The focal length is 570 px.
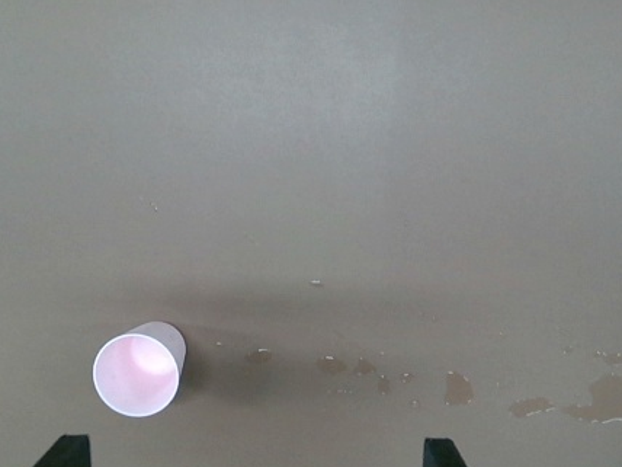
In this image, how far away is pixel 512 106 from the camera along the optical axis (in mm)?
557

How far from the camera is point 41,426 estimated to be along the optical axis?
23.03 inches

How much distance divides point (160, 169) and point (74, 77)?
0.121 meters

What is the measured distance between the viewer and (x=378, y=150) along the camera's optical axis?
1.833 ft

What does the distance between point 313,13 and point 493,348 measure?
1.250 feet

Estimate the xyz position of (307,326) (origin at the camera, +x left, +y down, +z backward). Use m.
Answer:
(0.004, 0.095, -0.578)

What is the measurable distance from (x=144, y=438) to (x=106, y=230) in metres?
0.224

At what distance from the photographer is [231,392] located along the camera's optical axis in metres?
0.585

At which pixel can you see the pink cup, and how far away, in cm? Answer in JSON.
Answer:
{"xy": [138, 374], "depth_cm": 55.5}

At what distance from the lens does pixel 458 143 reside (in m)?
0.560

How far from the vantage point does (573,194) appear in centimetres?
56.9

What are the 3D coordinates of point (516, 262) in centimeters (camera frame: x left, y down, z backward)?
(-20.8, 2.9, -57.5)

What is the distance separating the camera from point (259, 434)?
0.591 m

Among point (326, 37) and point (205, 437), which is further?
point (205, 437)

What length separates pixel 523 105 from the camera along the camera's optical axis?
0.557 m

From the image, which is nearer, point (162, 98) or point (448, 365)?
point (162, 98)

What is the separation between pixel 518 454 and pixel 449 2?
0.468 meters
